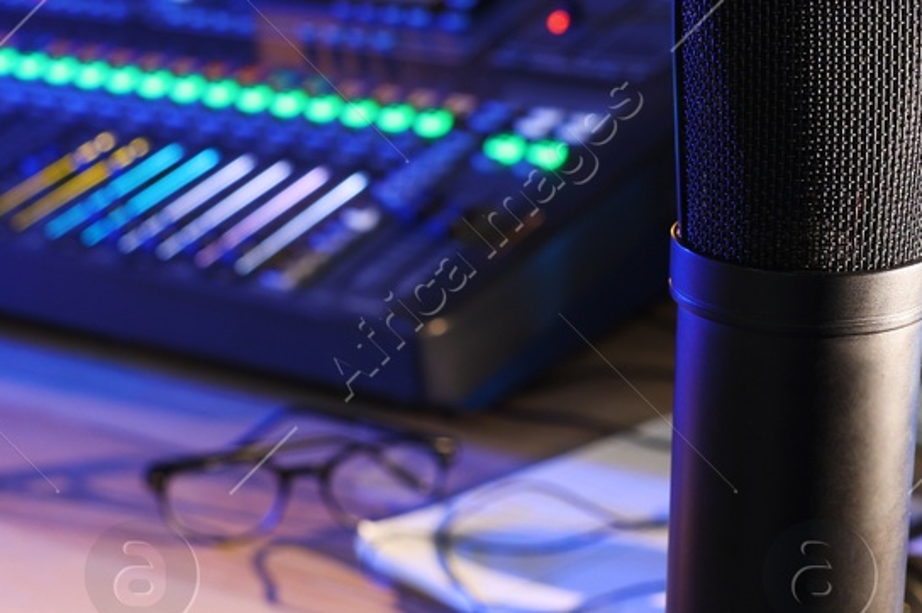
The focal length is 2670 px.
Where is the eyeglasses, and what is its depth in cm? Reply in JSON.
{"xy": [287, 463], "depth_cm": 107.2}
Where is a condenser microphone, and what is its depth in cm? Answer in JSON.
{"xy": [800, 349], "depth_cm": 61.2}
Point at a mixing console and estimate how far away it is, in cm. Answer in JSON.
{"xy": [160, 138], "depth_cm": 125.3}
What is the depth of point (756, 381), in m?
0.617
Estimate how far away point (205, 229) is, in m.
1.175
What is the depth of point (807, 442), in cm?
61.9
